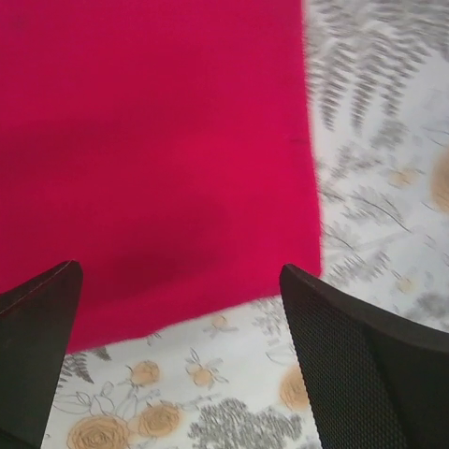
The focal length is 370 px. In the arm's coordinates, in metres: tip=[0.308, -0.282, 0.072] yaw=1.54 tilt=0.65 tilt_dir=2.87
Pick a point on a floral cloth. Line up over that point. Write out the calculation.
Floral cloth: pixel (398, 65)
Going straight down, the gripper lands at: (163, 242)
Error right in the image: about 0.137 m
Error up in the image: about 0.093 m
Image right, in the arm's axes = (cos(yaw), sin(yaw)) = (cos(1.54), sin(1.54)) = (0.031, 1.000)
Image up, in the arm's axes = (-sin(yaw), cos(yaw)) = (-1.000, 0.031)
Move = error right * image right + error up * image up = 0.137 * (0.031, 1.000) + 0.093 * (-1.000, 0.031) = (-0.089, 0.140) m
Target = tip + move = (0.308, -0.282) + (-0.089, 0.140) = (0.219, -0.142) m
Length of the move = sqrt((-0.089)^2 + 0.140^2) = 0.166 m
Lined up before the move (within 0.02 m)? 0.166 >= 0.02, so no
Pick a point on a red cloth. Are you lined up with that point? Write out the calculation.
Red cloth: pixel (120, 136)
Going straight down, the gripper lands at: (163, 242)
Error right in the image: about -0.021 m
Error up in the image: about 0.053 m
Image right, in the arm's axes = (cos(yaw), sin(yaw)) = (cos(1.54), sin(1.54)) = (0.031, 1.000)
Image up, in the arm's axes = (-sin(yaw), cos(yaw)) = (-1.000, 0.031)
Move = error right * image right + error up * image up = -0.021 * (0.031, 1.000) + 0.053 * (-1.000, 0.031) = (-0.054, -0.019) m
Target = tip + move = (0.308, -0.282) + (-0.054, -0.019) = (0.254, -0.301) m
Length of the move = sqrt((-0.054)^2 + (-0.019)^2) = 0.057 m
Lined up (within 0.02 m)? 0.057 >= 0.02, so no
